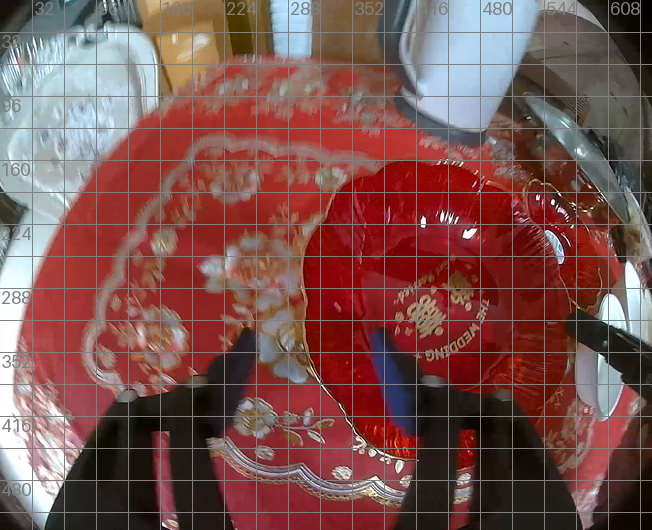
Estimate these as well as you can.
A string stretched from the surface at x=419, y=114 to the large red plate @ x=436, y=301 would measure 23.1 centimetres.
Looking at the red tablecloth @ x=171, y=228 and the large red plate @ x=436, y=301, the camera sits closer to the large red plate.
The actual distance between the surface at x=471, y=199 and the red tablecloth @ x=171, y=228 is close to 24.5 centimetres.
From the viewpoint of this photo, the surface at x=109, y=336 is 15.0 centimetres away.
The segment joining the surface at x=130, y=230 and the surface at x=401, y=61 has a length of 30.5 centimetres.
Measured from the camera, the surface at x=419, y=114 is 24.6 centimetres away.
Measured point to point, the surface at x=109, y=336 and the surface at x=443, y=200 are 28.6 centimetres apart.
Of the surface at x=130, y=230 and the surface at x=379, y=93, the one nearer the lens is the surface at x=130, y=230.
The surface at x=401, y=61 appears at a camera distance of 16.9 centimetres.
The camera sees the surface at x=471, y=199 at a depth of 15.9 centimetres.
